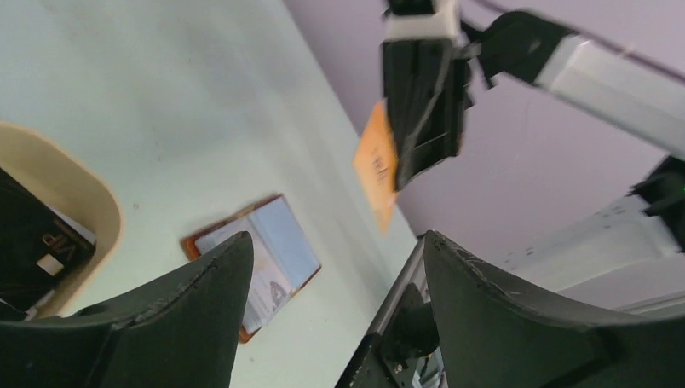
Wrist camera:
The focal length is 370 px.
Question: What is the true 3D distance from the surface at x=662, y=77 to the surface at x=184, y=162?
Answer: 44.4 centimeters

Question: Which has the larger distance to the camera, the surface at x=452, y=108 or the surface at x=100, y=195?
Answer: the surface at x=452, y=108

Question: does the camera sit more than 70 centimeters from the surface at x=184, y=162
(yes/no)
Answer: no

Question: Distance, the surface at x=633, y=233 to the surface at x=452, y=108?
Answer: 24.2 centimeters

Question: What is the distance between the camera and the surface at x=633, y=233?
Answer: 37.4 centimeters

Question: how far away is the surface at x=544, y=341 from the camera in this shot
Answer: 6.1 centimeters

Question: When you look at this picture and think about how far things are from the camera, which would you say is nearer, the surface at x=662, y=77 or the surface at x=626, y=37?
Answer: the surface at x=662, y=77

